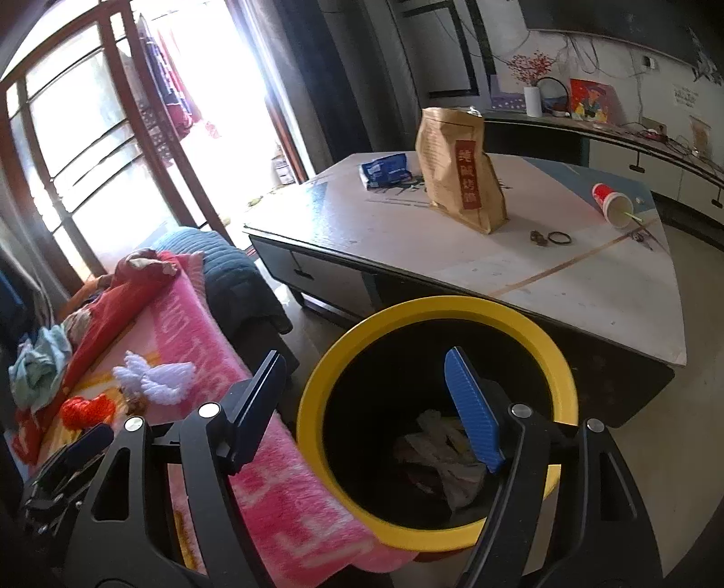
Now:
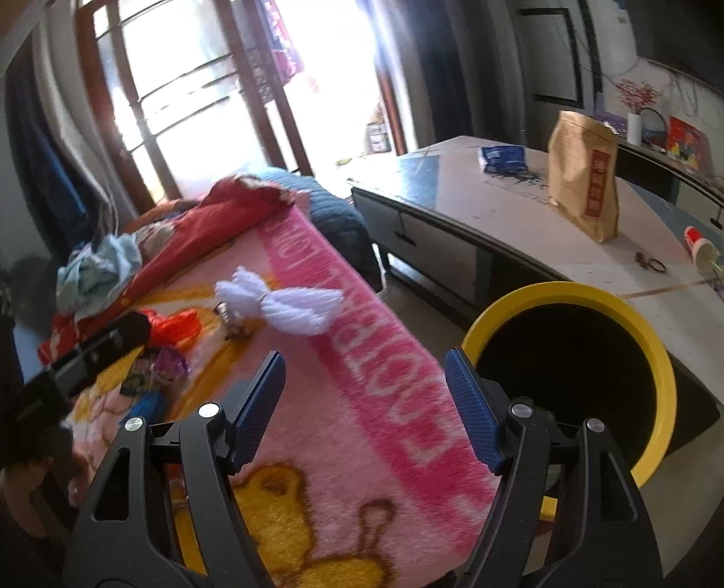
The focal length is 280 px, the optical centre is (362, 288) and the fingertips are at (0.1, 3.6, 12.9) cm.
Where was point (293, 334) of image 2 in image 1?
[164, 405]
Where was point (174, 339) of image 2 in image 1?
[96, 420]
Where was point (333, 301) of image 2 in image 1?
[183, 374]
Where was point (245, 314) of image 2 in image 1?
[138, 391]
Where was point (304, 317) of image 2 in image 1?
[162, 391]
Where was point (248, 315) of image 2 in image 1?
[139, 392]
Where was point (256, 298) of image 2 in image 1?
[138, 378]
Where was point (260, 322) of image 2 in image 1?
[145, 397]
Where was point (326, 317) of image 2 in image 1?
[180, 388]
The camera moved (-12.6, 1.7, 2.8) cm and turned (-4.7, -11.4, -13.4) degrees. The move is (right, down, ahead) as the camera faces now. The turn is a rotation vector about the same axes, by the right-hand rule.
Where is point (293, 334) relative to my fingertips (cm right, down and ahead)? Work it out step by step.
In image 1: (164, 405)
Lens distortion: too large to triangulate
Depth: about 26.9 cm
Right of the camera: about -6.8 cm
Down from the camera: about 4.6 cm
Offset = (right, down, depth) - fingertips = (-6.8, 4.6, 26.9) - (0.1, 3.6, 12.9) = (-6.9, 1.0, 14.0) cm
If I closed now, would that point be between the fingertips? no
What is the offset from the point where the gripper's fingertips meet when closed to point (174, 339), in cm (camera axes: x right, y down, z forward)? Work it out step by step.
In image 1: (96, 420)
Lens distortion: too large to triangulate
Depth: about 26.9 cm
Right of the camera: about -21.9 cm
Down from the camera: about 6.1 cm
Offset = (right, down, depth) - fingertips = (-21.9, 6.1, 26.9) - (0.1, 3.6, 12.9) = (-22.0, 2.5, 14.0) cm
If I closed now, would that point be between the fingertips? no
